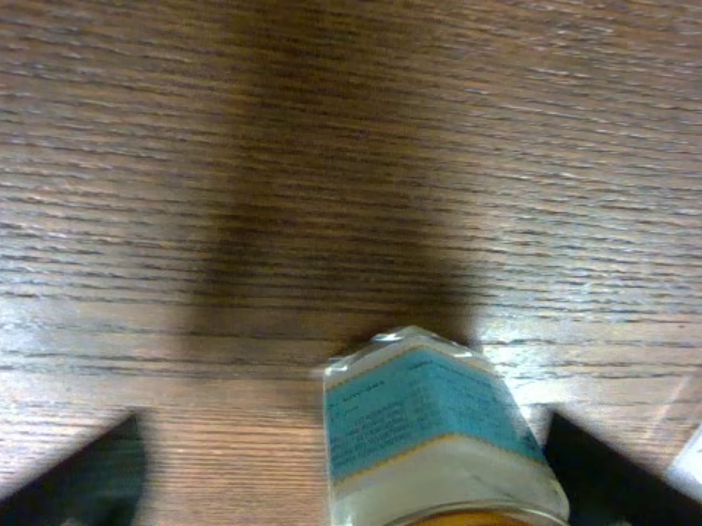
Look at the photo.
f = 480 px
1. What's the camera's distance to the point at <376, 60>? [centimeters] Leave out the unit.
7.6
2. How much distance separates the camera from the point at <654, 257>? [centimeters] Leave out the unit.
10.1
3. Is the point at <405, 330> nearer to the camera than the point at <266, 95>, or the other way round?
point at <266, 95>
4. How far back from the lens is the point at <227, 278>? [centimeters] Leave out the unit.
9.3
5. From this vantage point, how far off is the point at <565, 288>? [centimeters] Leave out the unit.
10.2
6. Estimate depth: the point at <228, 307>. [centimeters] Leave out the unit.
9.6
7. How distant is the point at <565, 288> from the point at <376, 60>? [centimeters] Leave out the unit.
6.3
